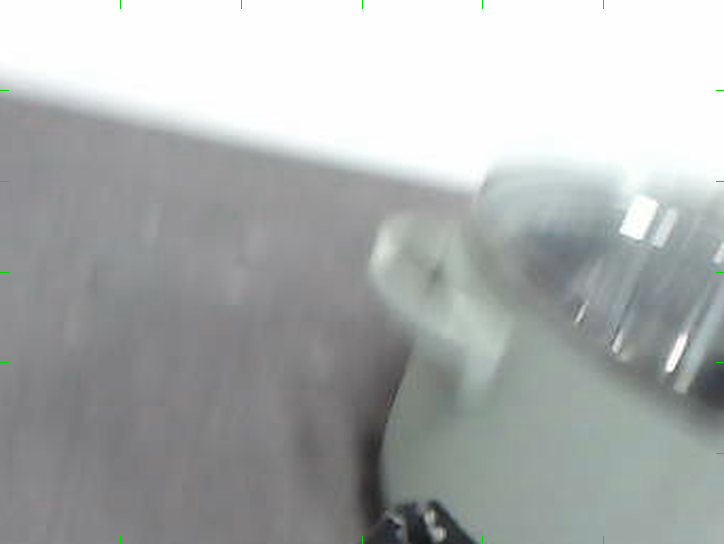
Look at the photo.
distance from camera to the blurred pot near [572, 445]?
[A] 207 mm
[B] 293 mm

[B] 293 mm

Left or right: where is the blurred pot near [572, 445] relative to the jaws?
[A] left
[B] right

[B] right

